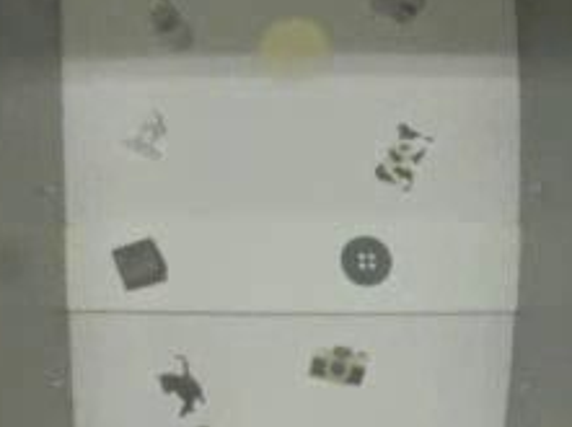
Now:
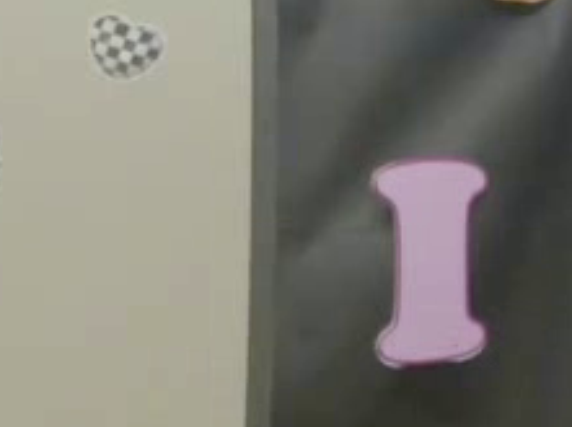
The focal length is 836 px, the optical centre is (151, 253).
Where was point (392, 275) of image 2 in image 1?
out of view
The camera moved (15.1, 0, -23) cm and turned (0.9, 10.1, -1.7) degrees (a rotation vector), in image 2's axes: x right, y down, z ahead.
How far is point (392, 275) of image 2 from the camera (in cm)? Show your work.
Match in image 1: out of view, so can't triangulate
Depth ≈ 112.5 cm
